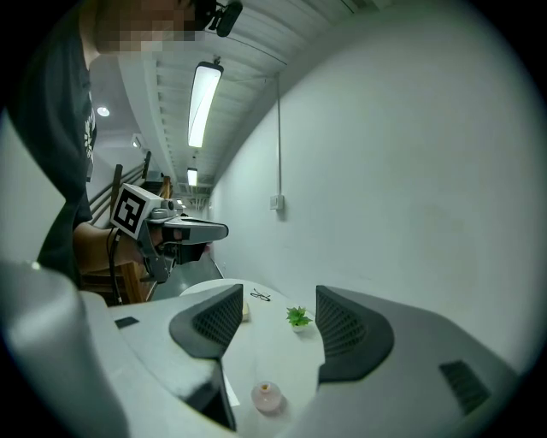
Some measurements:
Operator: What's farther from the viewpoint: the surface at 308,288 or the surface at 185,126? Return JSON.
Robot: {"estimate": "surface at 185,126"}
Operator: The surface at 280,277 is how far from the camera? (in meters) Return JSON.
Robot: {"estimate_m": 0.792}
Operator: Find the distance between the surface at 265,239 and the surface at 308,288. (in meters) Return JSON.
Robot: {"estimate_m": 0.485}
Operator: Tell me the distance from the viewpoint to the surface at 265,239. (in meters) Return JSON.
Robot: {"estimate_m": 0.967}
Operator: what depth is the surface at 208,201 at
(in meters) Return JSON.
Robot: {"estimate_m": 4.275}
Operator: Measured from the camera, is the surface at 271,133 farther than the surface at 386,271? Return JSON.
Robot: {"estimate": true}
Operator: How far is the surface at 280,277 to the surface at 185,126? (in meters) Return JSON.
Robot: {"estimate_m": 2.369}
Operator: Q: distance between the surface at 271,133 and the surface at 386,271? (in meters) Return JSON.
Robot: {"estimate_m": 1.107}
